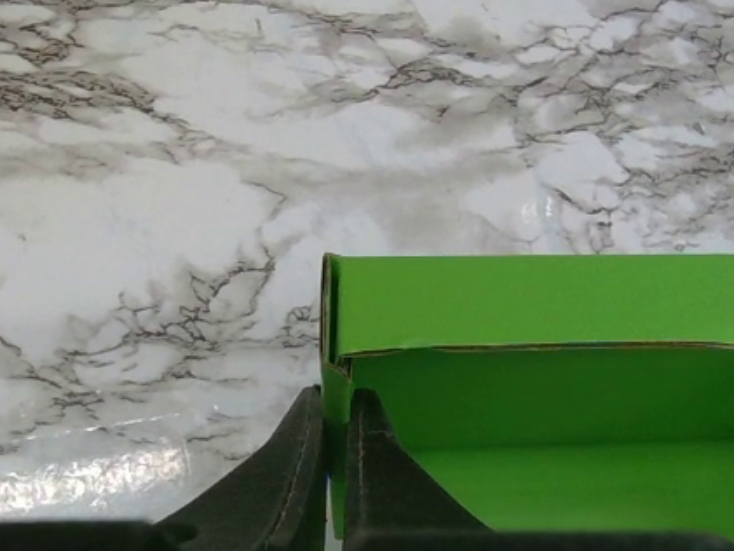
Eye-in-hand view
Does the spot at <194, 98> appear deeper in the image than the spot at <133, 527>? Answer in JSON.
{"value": true}

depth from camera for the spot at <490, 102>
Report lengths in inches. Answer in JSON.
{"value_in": 12.1}

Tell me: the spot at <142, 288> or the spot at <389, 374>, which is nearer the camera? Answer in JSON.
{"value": "spot at <389, 374>"}

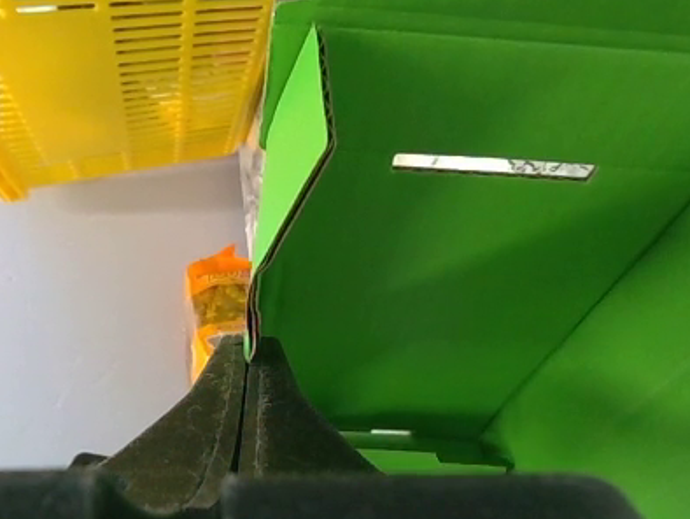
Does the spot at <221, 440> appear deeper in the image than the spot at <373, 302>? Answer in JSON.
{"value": false}

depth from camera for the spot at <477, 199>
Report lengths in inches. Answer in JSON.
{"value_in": 5.0}

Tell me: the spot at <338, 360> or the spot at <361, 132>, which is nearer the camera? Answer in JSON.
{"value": "spot at <361, 132>"}

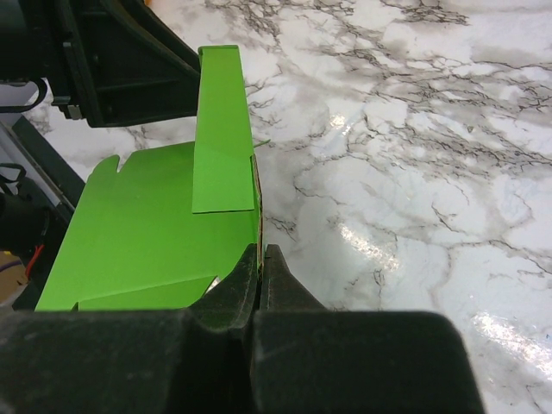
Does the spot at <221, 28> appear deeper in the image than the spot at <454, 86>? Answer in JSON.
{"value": true}

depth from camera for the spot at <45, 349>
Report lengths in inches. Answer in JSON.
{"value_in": 1.3}

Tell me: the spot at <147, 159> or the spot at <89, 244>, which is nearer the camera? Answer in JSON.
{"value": "spot at <89, 244>"}

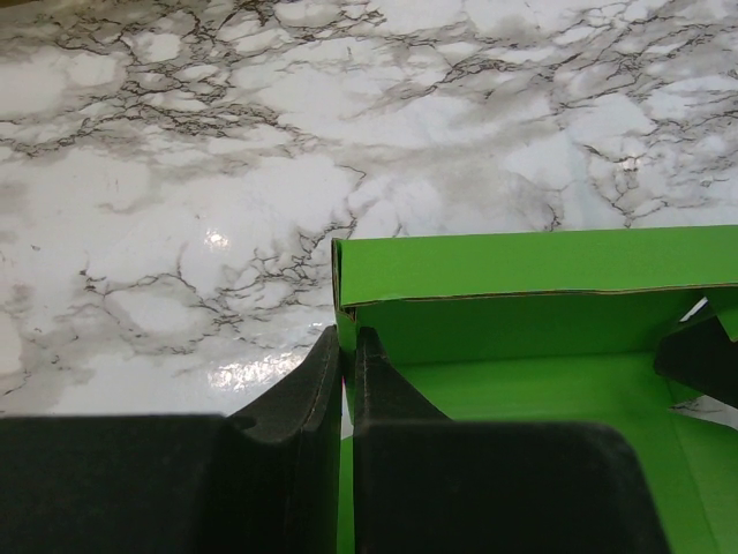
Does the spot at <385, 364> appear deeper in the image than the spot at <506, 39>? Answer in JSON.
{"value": false}

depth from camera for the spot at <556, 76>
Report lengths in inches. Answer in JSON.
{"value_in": 9.9}

